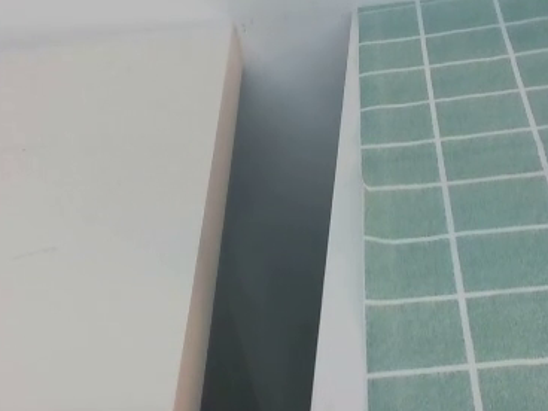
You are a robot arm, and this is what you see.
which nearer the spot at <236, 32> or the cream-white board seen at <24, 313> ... the cream-white board seen at <24, 313>
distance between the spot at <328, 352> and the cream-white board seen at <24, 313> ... 153mm
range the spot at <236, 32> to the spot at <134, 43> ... 71mm
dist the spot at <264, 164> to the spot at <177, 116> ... 152mm
